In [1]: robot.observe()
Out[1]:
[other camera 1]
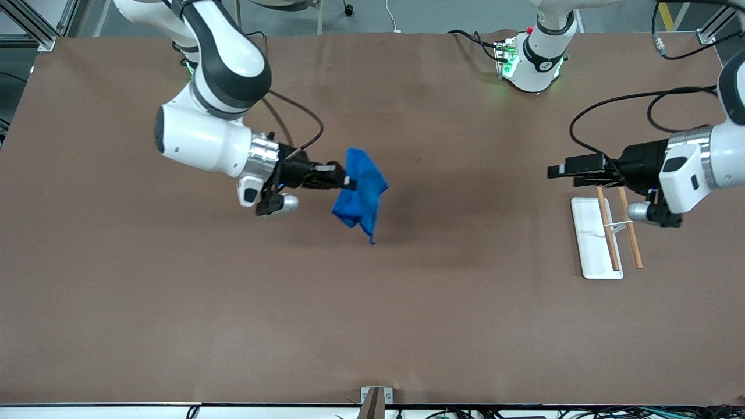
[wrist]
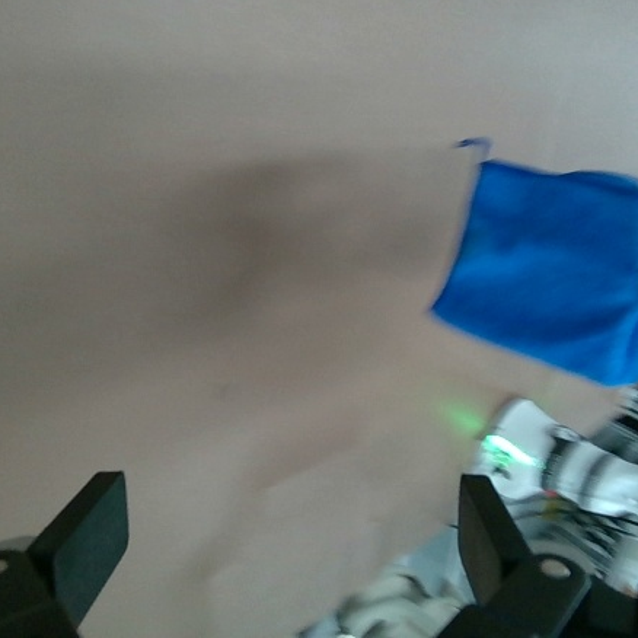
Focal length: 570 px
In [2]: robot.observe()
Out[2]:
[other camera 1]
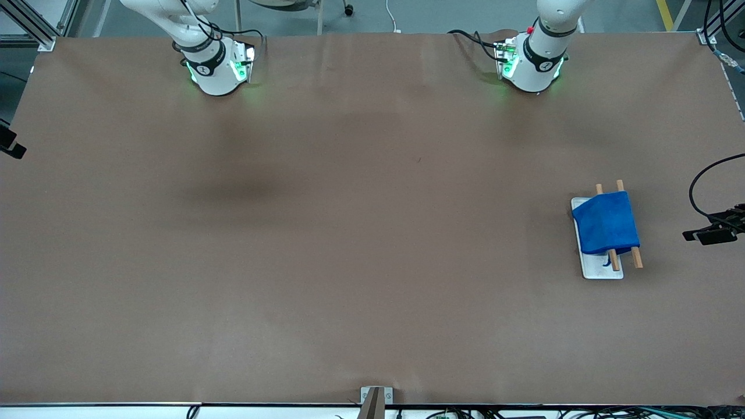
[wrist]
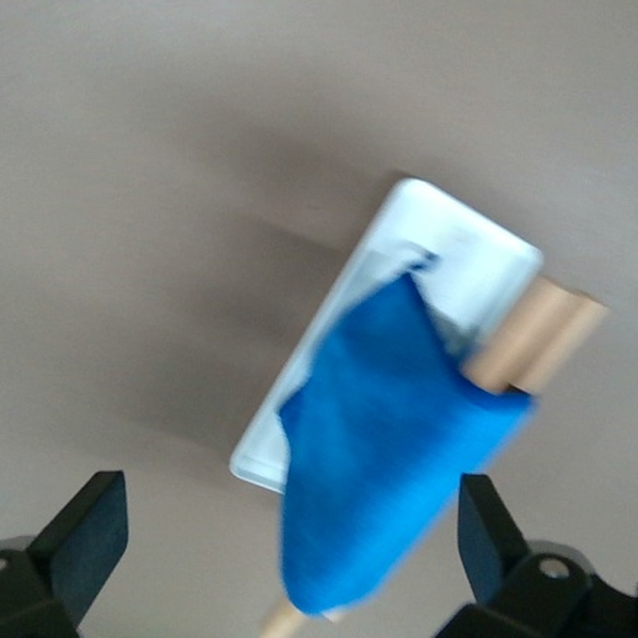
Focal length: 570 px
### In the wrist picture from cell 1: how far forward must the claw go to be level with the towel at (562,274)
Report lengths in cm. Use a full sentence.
In the gripper's forward direction, the gap from the tips to the towel at (562,274) measures 27.8 cm.

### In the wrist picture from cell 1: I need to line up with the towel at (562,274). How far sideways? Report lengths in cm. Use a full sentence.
To be in line with the towel at (562,274), the fingertips should slide 19.2 cm right.

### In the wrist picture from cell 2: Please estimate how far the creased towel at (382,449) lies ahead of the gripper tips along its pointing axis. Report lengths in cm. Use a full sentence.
The approach depth from the fingertips to the creased towel at (382,449) is about 10.6 cm.

